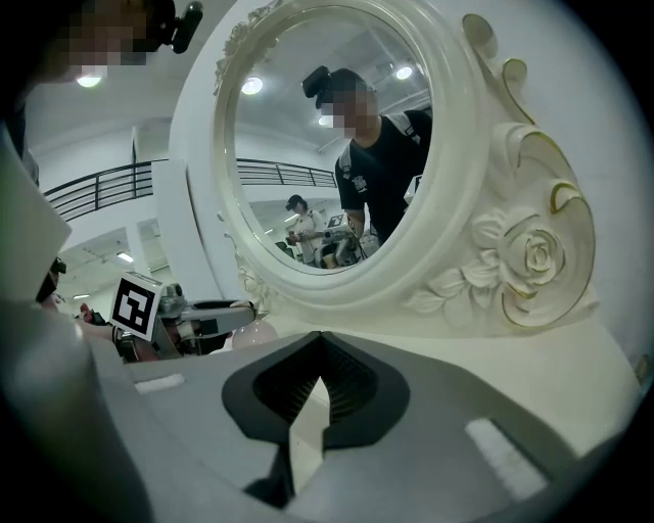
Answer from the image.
The picture puts the point at (338, 297) at a depth of 208 millimeters.
A straight line from the point at (338, 297) to the point at (459, 322) would be 150 millimeters long.
Relative to the camera, the point at (459, 322) sits at a depth of 130 millimeters.
The point at (450, 179) is at a depth of 100 millimeters.
The scene depth at the point at (245, 203) is 361 millimeters.
The point at (402, 286) is at a depth of 151 millimeters.
The point at (422, 246) has a depth from the camera of 128 millimeters.
